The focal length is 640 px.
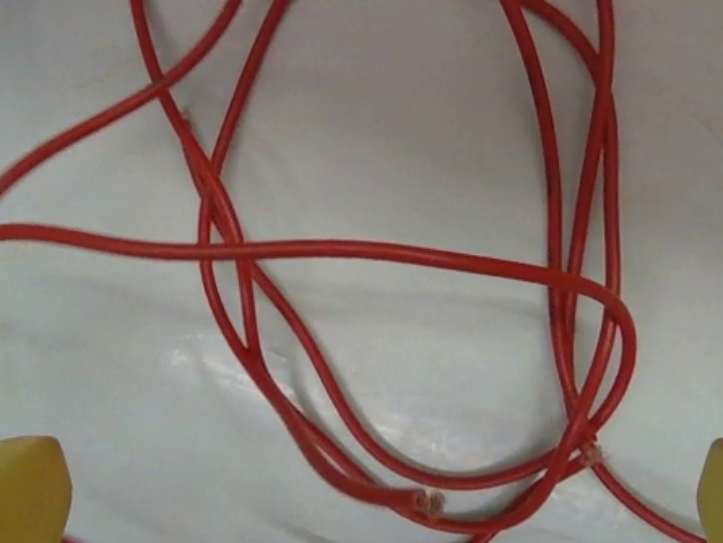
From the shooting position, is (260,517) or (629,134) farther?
(260,517)

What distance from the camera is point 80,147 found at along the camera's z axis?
0.17m

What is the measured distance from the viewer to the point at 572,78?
5.53 inches

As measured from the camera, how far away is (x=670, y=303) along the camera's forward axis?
14.7 centimetres

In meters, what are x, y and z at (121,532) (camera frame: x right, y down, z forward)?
(-0.071, 0.077, 0.193)

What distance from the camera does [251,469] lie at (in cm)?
17.9

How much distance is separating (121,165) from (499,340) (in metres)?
0.11

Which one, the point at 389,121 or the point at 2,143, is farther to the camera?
the point at 2,143

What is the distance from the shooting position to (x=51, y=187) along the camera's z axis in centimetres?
17.3

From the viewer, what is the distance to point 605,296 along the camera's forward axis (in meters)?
0.15

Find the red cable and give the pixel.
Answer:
(346, 247)

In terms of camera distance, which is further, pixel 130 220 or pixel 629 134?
pixel 130 220

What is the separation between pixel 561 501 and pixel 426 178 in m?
0.09

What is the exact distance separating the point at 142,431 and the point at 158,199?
0.07 meters

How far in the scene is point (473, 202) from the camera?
0.15 meters

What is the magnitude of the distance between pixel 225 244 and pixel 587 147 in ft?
0.30

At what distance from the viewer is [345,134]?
15.4 centimetres

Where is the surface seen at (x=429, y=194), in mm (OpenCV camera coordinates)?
(16, -19, 153)
